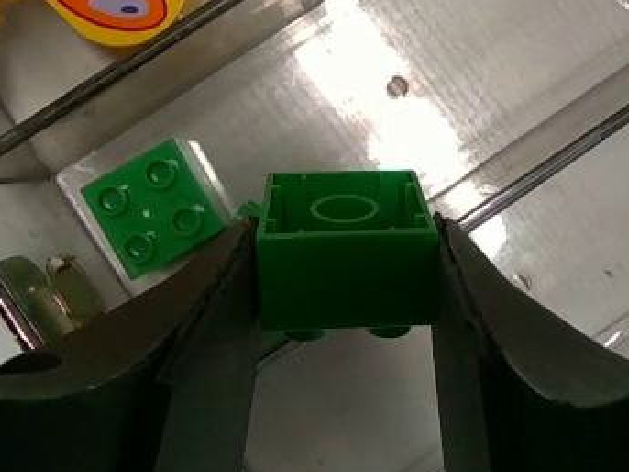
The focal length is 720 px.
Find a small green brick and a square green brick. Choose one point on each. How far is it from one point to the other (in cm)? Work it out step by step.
Small green brick: pixel (153, 208), depth ≈ 21.2 cm
Square green brick: pixel (349, 239), depth ≈ 12.8 cm
Gap in the image plane ≈ 6.2 cm
Depth gap = 21.2 - 12.8 = 8.4 cm
Total distance = √(gap in the image plane² + depth gap²) = √(6.2² + 8.4²) = 10.4 cm
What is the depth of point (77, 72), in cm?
23.0
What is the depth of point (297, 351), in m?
0.238
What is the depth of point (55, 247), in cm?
20.3
